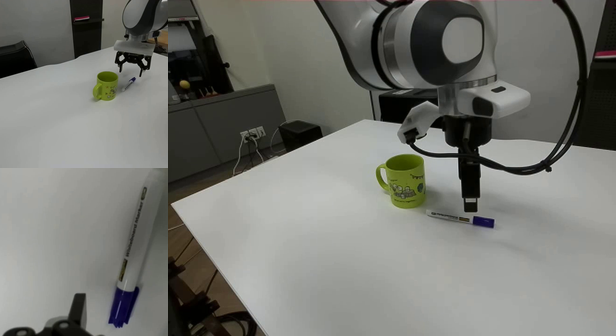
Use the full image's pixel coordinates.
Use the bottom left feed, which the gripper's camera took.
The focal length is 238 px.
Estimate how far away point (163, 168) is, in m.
0.178
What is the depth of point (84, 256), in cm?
20.5
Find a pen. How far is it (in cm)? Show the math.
Location: (140, 232)
Edges: (128, 241), (148, 246)
Apparent size = √((148 - 128)² + (246 - 241)²) = 21 px
Real size ≈ 1.7 cm
Distance from the camera = focal length × real size / apparent size = 238 × 1.7 / 21 = 19.3 cm
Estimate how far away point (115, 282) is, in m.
0.214
